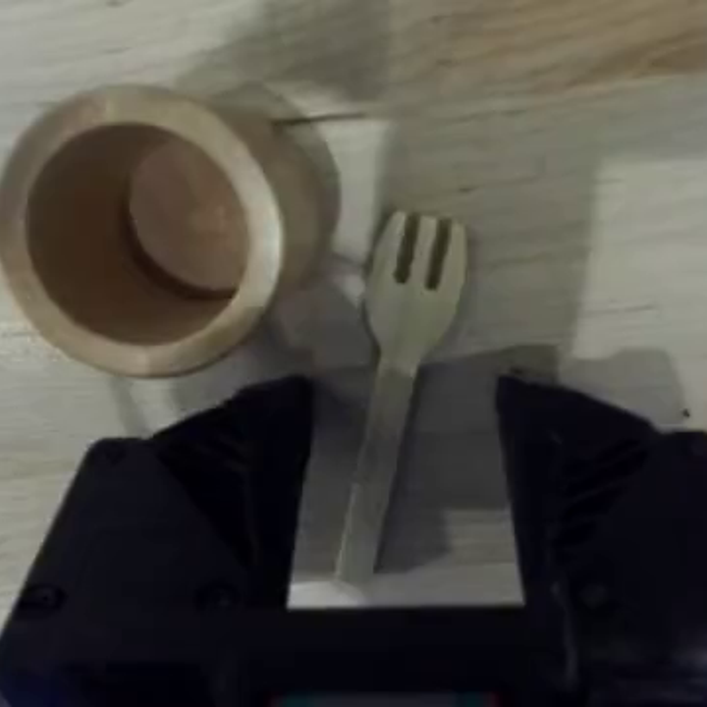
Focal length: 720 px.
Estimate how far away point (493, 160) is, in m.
0.192
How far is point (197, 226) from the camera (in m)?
0.188
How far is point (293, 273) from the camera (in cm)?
15.9
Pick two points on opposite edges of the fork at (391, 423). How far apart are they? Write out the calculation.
Actual size ≈ 11.2 cm
Endpoints: (364, 582), (428, 215)
Size in pixels = sqrt((428 - 364)^2 + (582 - 215)^2) = 373 px
